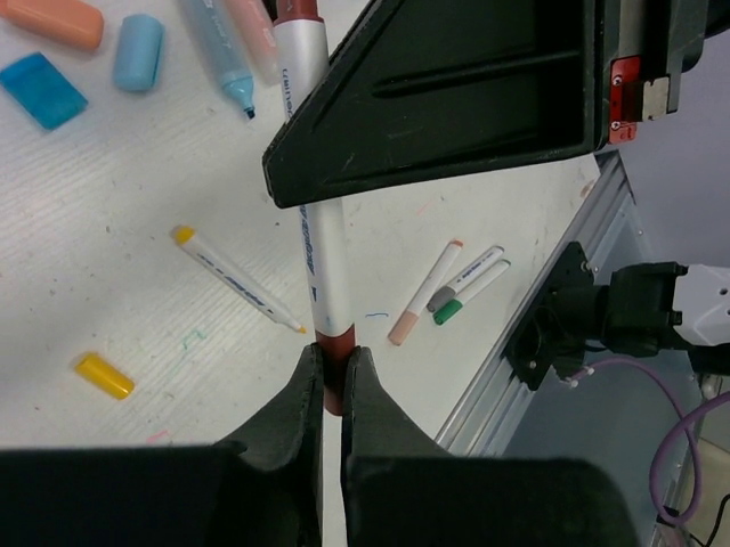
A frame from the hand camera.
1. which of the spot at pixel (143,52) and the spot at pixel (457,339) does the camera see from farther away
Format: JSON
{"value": "spot at pixel (457,339)"}
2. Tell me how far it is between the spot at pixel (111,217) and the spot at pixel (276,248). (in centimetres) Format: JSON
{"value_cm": 10.6}
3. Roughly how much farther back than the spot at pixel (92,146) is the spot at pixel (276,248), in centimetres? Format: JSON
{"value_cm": 7.1}
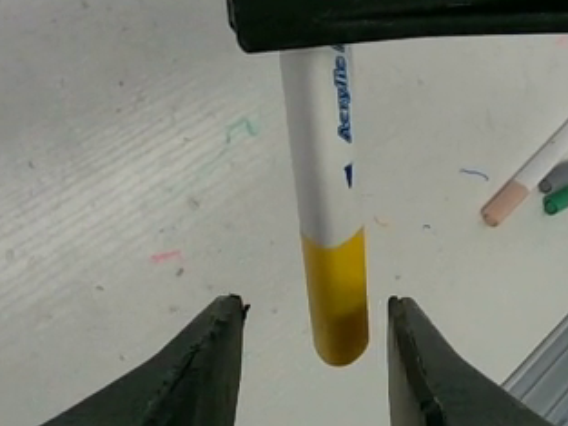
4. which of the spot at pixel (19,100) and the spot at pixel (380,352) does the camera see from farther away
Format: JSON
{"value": "spot at pixel (380,352)"}
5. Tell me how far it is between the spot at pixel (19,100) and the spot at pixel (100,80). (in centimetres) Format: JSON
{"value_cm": 3.0}
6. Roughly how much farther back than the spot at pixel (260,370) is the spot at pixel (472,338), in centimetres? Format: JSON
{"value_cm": 8.0}
